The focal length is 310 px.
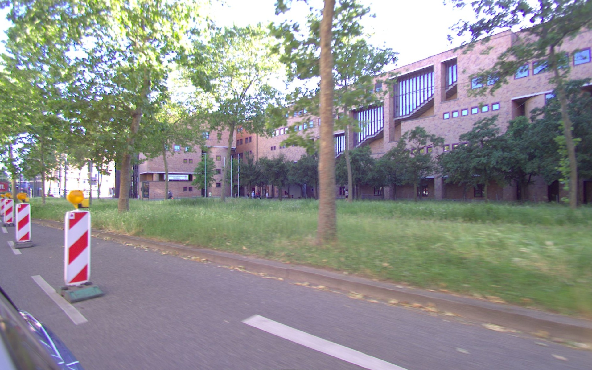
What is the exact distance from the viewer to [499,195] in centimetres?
4053

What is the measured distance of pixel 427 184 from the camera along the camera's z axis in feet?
158

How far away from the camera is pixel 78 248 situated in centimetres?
816

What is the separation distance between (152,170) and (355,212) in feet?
216

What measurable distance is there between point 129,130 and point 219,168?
6463cm

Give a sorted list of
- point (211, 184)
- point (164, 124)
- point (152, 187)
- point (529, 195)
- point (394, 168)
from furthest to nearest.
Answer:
point (211, 184) > point (152, 187) > point (529, 195) > point (394, 168) > point (164, 124)

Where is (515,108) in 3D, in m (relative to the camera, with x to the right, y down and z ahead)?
(27.28, -8.98, 37.54)

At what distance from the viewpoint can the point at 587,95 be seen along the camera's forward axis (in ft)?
71.9

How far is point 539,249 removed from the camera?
4.97m

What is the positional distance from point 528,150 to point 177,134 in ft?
107

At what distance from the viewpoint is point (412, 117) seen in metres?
49.1

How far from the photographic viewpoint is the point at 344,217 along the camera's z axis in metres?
15.0

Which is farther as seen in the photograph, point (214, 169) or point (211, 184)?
point (211, 184)

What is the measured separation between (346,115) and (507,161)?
23913 millimetres

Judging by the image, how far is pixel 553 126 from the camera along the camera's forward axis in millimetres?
20480

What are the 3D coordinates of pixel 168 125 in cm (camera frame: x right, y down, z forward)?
(-618, -284, 1546)

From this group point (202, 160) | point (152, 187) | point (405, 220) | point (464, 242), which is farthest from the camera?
point (152, 187)

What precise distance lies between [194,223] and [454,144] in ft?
138

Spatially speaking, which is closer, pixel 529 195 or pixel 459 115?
pixel 529 195

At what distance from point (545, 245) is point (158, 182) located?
248 ft

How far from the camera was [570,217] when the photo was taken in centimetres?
1163

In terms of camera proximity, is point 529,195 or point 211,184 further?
point 211,184

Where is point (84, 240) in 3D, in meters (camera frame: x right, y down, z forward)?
(-6.30, 1.68, 9.35)
